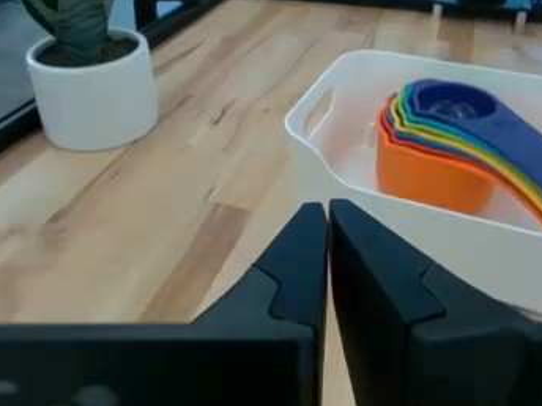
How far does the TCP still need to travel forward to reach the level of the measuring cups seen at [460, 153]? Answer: 169 mm.
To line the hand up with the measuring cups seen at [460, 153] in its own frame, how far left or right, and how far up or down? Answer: Right 92 mm; down 52 mm.
